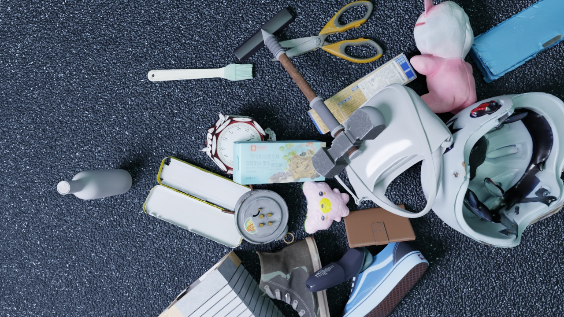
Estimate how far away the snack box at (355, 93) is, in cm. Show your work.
Opposite edges: (313, 124), (410, 64)
Real size ≈ 21.7 cm
Size in pixels = √((410 − 313)² + (124 − 64)²) = 114 px
Focal length ≈ 400 px
Depth = focal length × real size / size in pixels = 400 × 21.7 / 114 = 76.1 cm
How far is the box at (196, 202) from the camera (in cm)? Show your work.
Opposite edges: (145, 199), (242, 238)
Real size ≈ 20.8 cm
Size in pixels = √((242 − 145)² + (238 − 199)²) = 105 px
Depth = focal length × real size / size in pixels = 400 × 20.8 / 105 = 79.2 cm
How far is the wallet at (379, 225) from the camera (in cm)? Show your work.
Opposite edges: (345, 231), (410, 221)
Real size ≈ 12.3 cm
Size in pixels = √((410 − 345)² + (231 − 221)²) = 66 px
Depth = focal length × real size / size in pixels = 400 × 12.3 / 66 = 74.5 cm
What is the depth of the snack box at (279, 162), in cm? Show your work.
Opposite edges: (233, 148), (325, 146)
Real size ≈ 17.2 cm
Size in pixels = √((325 − 233)² + (148 − 146)²) = 92 px
Depth = focal length × real size / size in pixels = 400 × 17.2 / 92 = 74.8 cm
